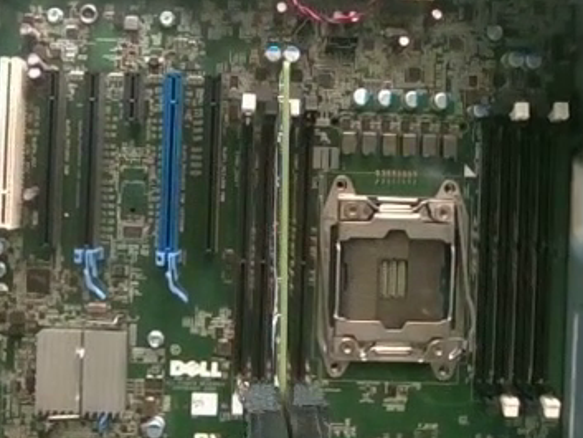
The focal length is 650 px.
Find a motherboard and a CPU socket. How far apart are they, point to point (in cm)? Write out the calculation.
Motherboard: pixel (227, 195), depth ≈ 33.5 cm
CPU socket: pixel (392, 304), depth ≈ 33.3 cm
Offset in the image plane ≈ 10.1 cm
Depth offset = 33.5 − 33.3 = 0.2 cm
Distance = √(offset in the image plane² + depth offset²) = √(10.1² + 0.2²) = 10.1 cm
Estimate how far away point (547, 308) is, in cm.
33.4
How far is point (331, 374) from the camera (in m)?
0.333
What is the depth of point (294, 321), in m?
0.333
